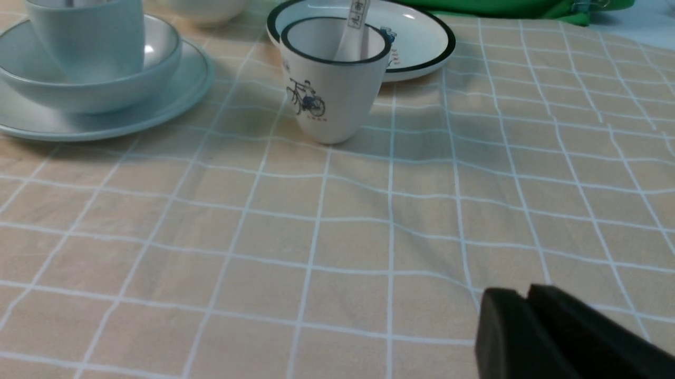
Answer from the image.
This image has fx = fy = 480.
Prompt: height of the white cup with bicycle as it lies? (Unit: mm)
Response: 77 mm.

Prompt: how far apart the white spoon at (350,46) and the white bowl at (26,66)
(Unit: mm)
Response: 241 mm.

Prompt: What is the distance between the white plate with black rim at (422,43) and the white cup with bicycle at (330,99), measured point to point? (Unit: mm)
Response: 218 mm.

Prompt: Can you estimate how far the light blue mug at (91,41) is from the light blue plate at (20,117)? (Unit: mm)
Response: 86 mm.

